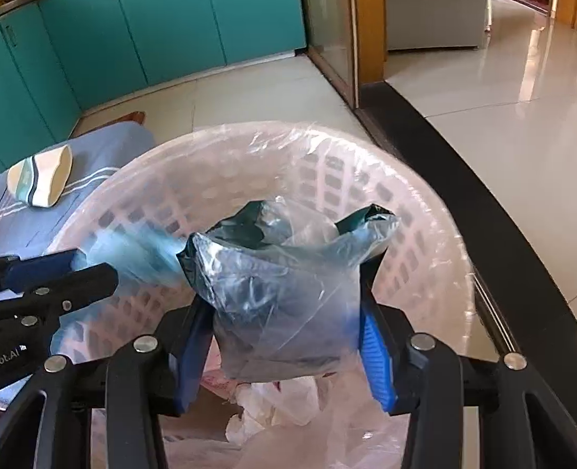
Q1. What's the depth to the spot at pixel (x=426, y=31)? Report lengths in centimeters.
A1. About 132.5cm.

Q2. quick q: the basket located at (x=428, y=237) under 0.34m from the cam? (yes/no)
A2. Yes.

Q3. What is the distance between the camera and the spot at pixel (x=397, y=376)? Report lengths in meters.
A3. About 0.071m.

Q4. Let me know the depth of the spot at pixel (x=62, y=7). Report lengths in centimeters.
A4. About 97.1cm.

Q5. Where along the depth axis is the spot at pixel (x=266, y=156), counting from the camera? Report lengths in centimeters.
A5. About 27.3cm.

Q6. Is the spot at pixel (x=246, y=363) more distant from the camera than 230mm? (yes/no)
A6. No.

